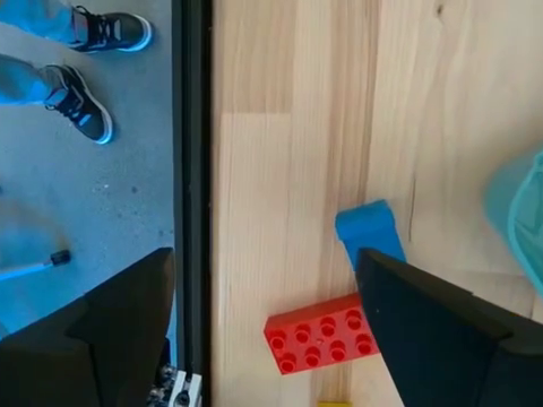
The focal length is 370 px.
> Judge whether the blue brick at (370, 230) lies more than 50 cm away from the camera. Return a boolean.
False
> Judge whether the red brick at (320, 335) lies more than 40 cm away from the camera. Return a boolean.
False
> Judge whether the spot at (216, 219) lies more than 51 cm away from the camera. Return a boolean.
False
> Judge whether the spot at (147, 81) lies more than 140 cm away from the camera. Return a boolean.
False
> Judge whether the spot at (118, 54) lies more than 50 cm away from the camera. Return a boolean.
True
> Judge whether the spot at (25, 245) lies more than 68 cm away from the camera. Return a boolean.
True
